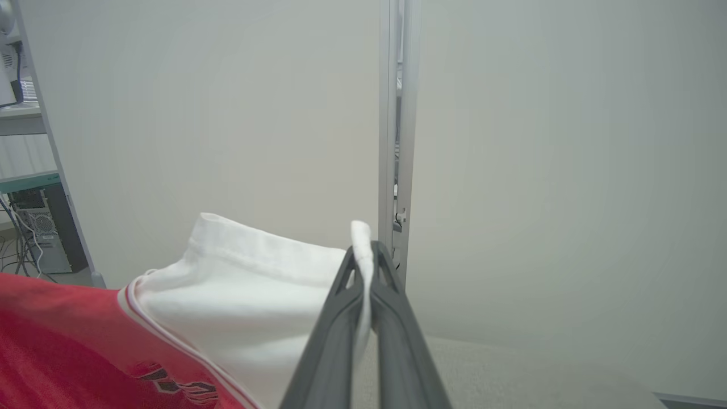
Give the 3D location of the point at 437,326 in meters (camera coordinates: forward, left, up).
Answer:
(0.727, -0.193, -0.315)

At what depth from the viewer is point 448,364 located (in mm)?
369

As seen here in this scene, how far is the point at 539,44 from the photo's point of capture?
0.509 m

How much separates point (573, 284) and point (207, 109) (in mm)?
941

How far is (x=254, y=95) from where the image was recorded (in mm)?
649

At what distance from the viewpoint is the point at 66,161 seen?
80.8cm

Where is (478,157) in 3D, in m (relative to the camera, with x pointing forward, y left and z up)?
(0.589, -0.244, 0.100)

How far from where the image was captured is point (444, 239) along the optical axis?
657 mm

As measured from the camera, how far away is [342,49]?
585 mm

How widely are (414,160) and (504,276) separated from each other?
338mm

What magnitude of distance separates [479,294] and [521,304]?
9.5cm

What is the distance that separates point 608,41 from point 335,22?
510mm

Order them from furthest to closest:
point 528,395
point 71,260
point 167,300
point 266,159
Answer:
point 71,260
point 266,159
point 528,395
point 167,300

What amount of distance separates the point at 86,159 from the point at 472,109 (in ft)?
3.461

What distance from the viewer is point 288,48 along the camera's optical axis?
23.85 inches

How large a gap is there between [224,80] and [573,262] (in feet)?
2.899

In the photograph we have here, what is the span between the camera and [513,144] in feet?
1.856

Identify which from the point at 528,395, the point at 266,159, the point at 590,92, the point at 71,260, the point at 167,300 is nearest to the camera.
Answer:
the point at 167,300

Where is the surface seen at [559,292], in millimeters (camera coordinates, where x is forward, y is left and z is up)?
(623, -442, -195)

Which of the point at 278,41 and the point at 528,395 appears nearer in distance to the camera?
the point at 528,395

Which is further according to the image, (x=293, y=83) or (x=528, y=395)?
(x=293, y=83)

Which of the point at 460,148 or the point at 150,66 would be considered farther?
the point at 150,66

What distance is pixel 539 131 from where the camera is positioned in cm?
54.7
